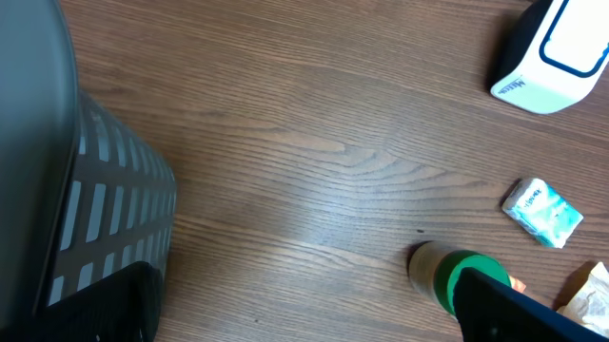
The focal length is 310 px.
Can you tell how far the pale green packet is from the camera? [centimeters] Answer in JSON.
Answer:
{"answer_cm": 36.1}
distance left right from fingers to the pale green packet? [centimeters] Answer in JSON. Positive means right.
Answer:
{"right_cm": 27.2}
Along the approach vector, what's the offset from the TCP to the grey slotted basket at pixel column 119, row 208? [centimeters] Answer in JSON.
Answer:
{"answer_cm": 7.7}
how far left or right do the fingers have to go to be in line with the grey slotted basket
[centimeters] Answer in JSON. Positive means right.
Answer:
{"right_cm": -10.5}
